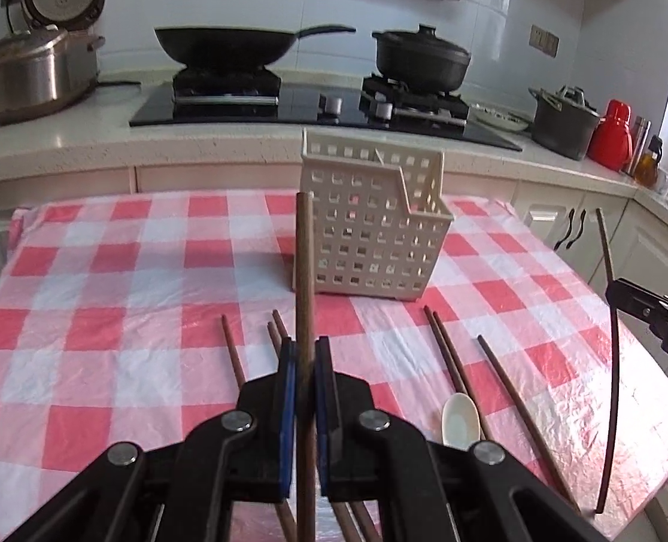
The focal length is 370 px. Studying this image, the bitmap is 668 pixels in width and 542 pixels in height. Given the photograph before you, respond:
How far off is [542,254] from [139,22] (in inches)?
43.54

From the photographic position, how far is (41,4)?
525mm

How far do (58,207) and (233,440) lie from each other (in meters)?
0.546

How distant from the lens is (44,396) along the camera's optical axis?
217 millimetres

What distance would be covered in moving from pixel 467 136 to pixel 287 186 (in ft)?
1.366

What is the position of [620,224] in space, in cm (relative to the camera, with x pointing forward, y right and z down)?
(96.8, 97.7, -14.7)

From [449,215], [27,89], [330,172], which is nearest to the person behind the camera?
[330,172]

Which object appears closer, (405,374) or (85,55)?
(405,374)

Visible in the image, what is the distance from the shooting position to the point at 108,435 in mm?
213

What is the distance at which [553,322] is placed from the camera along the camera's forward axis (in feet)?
1.324

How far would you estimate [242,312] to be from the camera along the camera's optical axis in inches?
13.48

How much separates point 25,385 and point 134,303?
0.139 meters

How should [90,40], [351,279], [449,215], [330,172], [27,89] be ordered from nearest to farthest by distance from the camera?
1. [330,172]
2. [449,215]
3. [351,279]
4. [27,89]
5. [90,40]

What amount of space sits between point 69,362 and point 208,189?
1.145 feet

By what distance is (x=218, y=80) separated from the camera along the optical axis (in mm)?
620

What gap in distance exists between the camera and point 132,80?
0.807 m

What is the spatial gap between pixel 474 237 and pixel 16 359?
23.81 inches

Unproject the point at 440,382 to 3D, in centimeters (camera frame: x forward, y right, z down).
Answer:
(31.0, 9.5, 9.9)

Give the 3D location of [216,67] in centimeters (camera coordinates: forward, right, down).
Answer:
(61.9, -22.4, -40.0)

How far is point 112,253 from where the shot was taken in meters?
0.378

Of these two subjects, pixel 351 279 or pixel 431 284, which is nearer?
pixel 351 279

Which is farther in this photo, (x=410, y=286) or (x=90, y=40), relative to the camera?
(x=90, y=40)

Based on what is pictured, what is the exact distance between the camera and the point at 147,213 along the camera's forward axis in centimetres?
45.9
